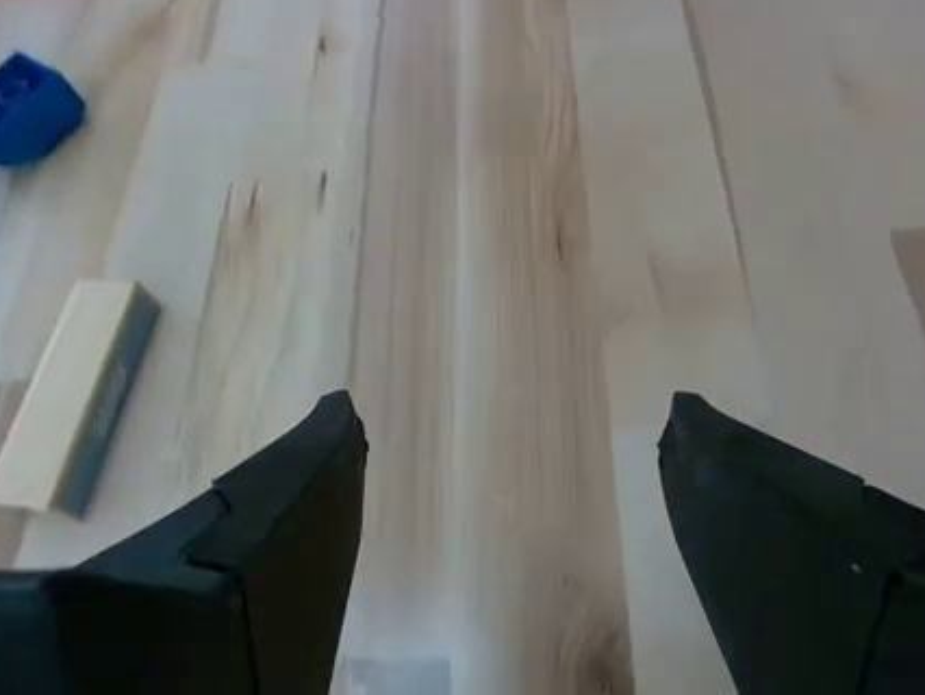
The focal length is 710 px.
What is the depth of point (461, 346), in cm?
21.4
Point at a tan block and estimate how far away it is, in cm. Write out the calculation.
Location: (72, 396)
Opposite edges: (30, 511), (122, 281)
Size in the image = √((122 - 30)² + (511 - 281)²) = 248 px
Physical size ≈ 7.5 cm
Depth = focal length · physical size / size in the image = 710 · 7.5 / 248 = 21.5 cm
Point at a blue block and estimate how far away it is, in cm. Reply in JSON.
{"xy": [7, 111], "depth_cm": 28.0}
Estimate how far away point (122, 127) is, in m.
0.292
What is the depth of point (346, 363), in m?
0.218
